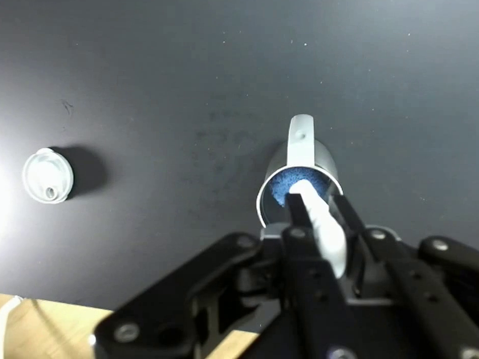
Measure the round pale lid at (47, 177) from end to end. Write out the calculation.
Physical size ≈ 9.4 cm
Edges: (47, 148), (47, 203)
Size in pixels = 203 - 148 = 55 px
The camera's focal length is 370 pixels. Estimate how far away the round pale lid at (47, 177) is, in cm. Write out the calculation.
Distance from the camera = focal length × physical size / size in pixels = 370 × 9.4 / 55 = 63.2 cm
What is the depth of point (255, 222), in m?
0.610
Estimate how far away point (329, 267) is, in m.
0.101
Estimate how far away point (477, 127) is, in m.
0.538
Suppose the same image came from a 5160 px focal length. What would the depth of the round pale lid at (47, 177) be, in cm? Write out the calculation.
Distance from the camera = focal length × physical size / size in pixels = 5160 × 9.4 / 55 = 881.9 cm
